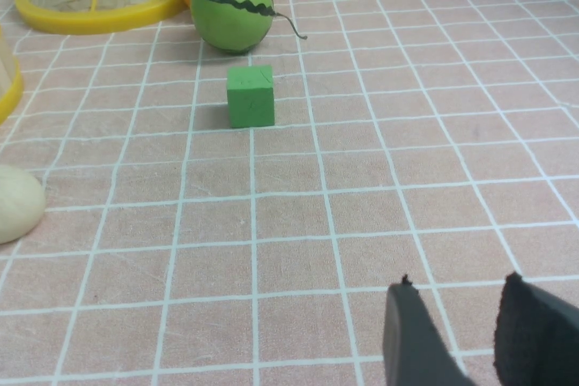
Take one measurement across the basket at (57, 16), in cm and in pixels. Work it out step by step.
Physical size ≈ 16.1 cm
Opposite edges: (22, 17), (170, 17)
Apparent size = 170 − 22 = 148 px
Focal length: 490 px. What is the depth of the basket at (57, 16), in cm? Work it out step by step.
Depth = focal length × physical size / apparent size = 490 × 16.1 / 148 = 53.3 cm
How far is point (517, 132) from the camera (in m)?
0.357
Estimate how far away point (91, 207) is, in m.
0.325
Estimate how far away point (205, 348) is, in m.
0.246
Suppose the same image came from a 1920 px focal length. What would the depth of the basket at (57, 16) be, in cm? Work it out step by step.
Depth = focal length × physical size / apparent size = 1920 × 16.1 / 148 = 208.9 cm
